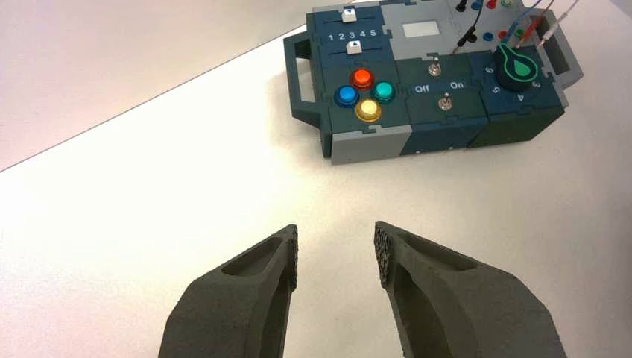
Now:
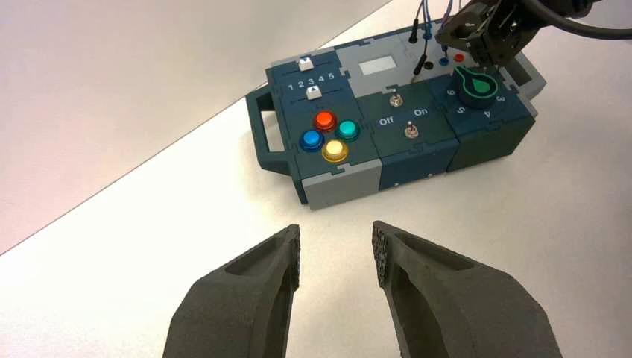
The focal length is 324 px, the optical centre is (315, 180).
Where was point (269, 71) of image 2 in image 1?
[310, 17]
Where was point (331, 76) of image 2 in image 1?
[373, 33]
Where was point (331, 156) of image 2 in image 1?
[364, 115]
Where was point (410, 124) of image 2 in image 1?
[446, 95]
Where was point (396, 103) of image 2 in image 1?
[434, 72]
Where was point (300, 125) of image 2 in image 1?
[337, 79]
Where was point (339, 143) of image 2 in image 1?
[374, 103]
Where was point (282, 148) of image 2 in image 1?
[312, 99]
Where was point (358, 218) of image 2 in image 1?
[376, 179]
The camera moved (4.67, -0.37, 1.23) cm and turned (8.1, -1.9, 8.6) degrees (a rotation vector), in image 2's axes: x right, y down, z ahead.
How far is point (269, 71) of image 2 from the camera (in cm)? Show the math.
Match in image 1: (310, 17)
Lens distortion: small
Without the rotation = (310, 17) rotated by (-8.1, 1.9, -8.6) degrees = (301, 73)
Shift in x = 301 - 269 = 32 px
Pixels from centre = 301 - 315 = -14 px
Depth = (focal length · move right - pixels from centre · move ahead) / shift = (324 · 4.67 - (-14) · 1.23) / 32 = (1513.08 - (-17.22)) / 32 = 1530.3 / 32 = 47.8 cm
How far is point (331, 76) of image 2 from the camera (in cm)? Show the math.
Match in image 1: (373, 33)
Lens distortion: small
Without the rotation = (373, 33) rotated by (-8.1, 1.9, -8.6) degrees = (362, 77)
Shift in x = 362 - 331 = 31 px
Pixels from centre = 362 - 315 = 47 px
Depth = (focal length · move right - pixels from centre · move ahead) / shift = (324 · 4.67 - 47 · 1.23) / 31 = (1513.08 - 57.81) / 31 = 1455.27 / 31 = 46.9 cm
